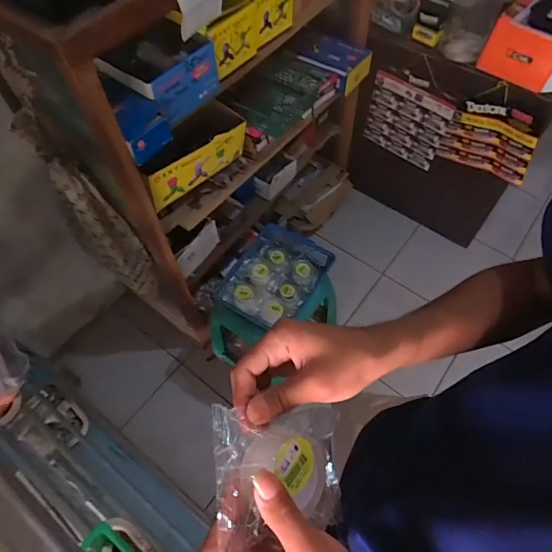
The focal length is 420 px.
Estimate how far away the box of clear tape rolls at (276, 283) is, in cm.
120.8
